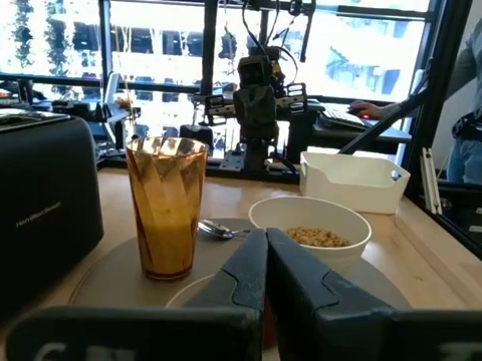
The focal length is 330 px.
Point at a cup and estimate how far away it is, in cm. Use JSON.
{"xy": [166, 159], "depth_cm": 32.8}
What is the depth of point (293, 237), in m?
0.442
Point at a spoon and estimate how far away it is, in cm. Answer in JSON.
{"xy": [213, 229], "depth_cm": 50.6}
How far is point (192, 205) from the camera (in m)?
0.365
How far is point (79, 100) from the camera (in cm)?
214.4
